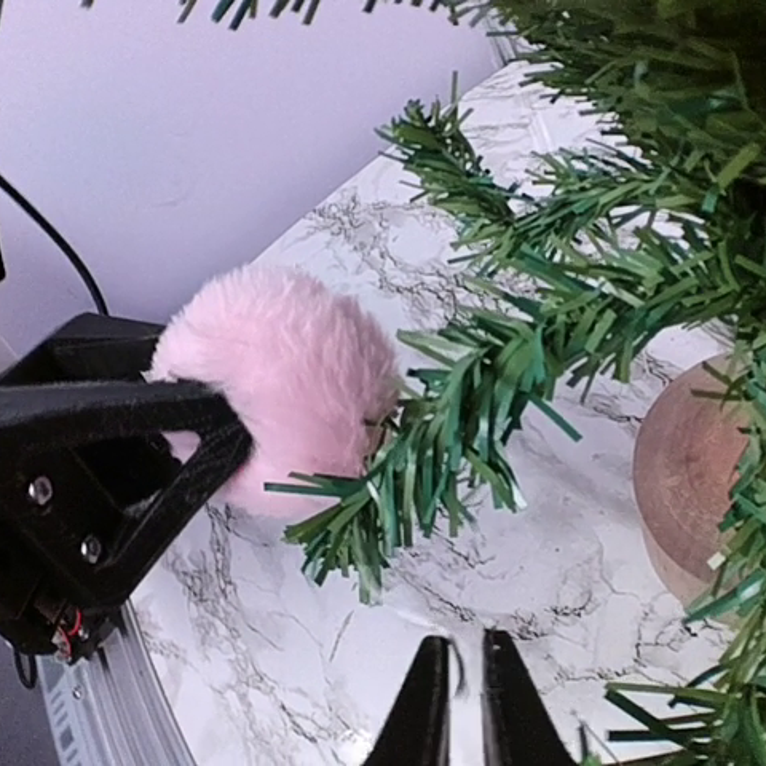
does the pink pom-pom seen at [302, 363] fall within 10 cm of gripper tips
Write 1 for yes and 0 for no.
1
